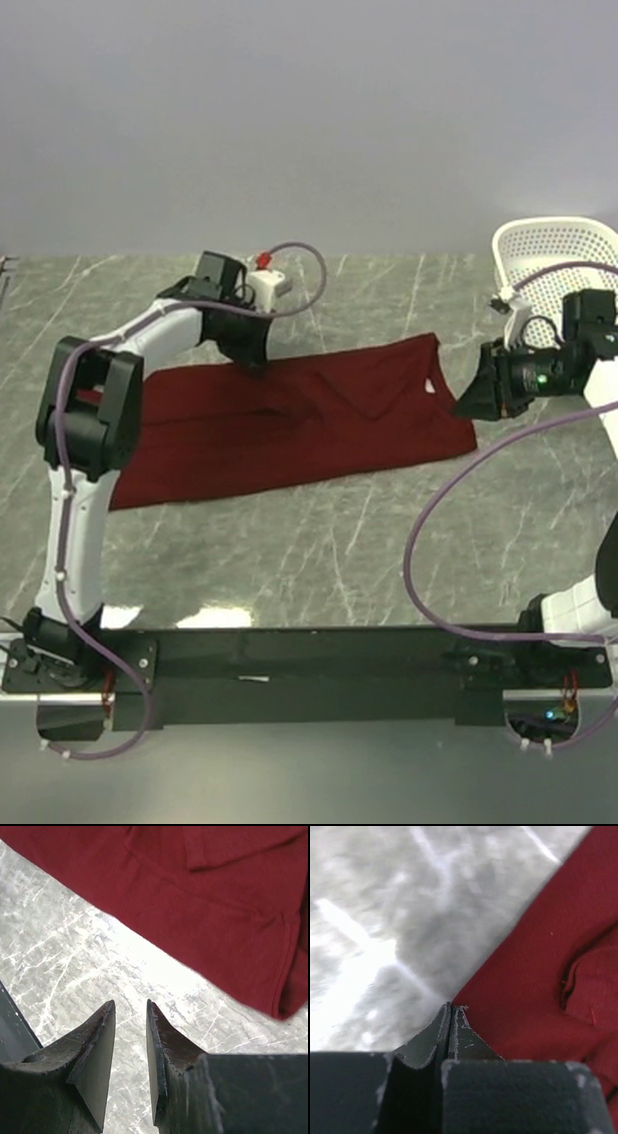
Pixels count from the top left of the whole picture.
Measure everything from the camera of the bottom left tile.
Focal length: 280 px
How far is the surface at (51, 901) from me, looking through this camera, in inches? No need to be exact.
15 inches
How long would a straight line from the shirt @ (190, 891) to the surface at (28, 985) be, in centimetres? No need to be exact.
29 centimetres
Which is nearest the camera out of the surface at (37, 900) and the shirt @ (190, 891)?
the shirt @ (190, 891)
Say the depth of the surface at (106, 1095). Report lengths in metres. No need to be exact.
0.13 metres
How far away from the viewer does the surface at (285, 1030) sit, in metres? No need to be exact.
0.26 metres
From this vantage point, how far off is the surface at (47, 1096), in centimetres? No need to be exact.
5 centimetres
